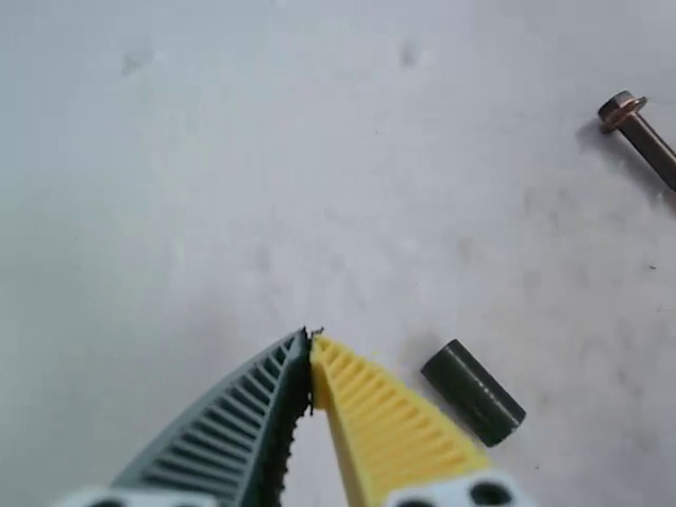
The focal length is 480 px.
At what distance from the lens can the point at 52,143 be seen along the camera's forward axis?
8.88 inches

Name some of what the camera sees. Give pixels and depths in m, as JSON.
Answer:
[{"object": "loose bolt", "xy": [639, 129], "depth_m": 0.202}, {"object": "loose black sleeve", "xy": [474, 392], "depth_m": 0.160}]

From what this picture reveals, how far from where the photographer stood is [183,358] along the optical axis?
0.596 feet

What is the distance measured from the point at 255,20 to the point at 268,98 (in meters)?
0.05

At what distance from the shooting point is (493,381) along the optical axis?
16.2 cm

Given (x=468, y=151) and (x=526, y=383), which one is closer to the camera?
(x=526, y=383)

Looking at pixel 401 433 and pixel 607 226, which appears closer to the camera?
pixel 401 433

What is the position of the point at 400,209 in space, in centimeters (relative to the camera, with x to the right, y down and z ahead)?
(2.6, -2.0, 20.3)

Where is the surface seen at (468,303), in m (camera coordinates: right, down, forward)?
(0.051, 0.019, 0.186)

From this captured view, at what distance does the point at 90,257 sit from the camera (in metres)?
0.20

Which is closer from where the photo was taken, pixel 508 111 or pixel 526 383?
pixel 526 383

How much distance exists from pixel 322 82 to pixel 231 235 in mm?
89

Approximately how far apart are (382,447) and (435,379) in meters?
0.08

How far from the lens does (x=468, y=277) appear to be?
19.0 centimetres

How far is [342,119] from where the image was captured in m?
0.22

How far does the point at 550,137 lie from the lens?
0.704 feet

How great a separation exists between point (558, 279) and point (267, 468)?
0.476ft

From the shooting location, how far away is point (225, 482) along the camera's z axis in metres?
0.08
